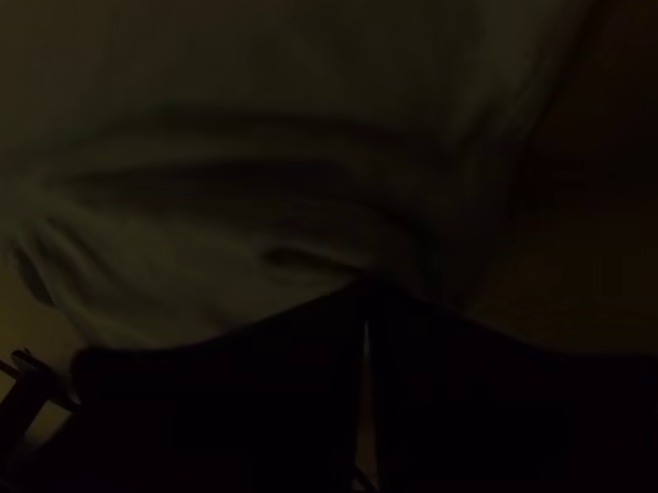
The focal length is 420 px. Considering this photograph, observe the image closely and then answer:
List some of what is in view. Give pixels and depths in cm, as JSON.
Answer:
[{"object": "shirt", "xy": [210, 210], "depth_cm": 12.2}]

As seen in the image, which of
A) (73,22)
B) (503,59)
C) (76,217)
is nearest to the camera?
(503,59)

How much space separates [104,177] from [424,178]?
0.339 feet

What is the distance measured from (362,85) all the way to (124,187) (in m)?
0.083

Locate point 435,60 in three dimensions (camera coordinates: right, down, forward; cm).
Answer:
(2.8, -4.9, 10.2)

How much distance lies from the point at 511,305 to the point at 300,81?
0.107 meters

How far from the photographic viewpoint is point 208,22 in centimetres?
10.9

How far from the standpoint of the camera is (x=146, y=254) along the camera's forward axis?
140 mm

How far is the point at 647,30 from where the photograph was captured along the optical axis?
0.085m

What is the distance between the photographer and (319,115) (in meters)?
0.103

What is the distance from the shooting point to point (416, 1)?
0.315 feet

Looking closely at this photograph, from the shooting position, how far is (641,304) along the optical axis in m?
0.136

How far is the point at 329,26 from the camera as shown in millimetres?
104

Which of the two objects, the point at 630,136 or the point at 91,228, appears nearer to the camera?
the point at 630,136

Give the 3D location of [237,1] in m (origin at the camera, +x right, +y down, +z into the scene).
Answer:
(-0.028, -0.069, 0.104)

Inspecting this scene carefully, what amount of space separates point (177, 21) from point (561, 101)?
0.389 ft

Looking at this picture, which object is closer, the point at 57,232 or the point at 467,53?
the point at 467,53

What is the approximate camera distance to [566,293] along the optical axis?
5.43 inches
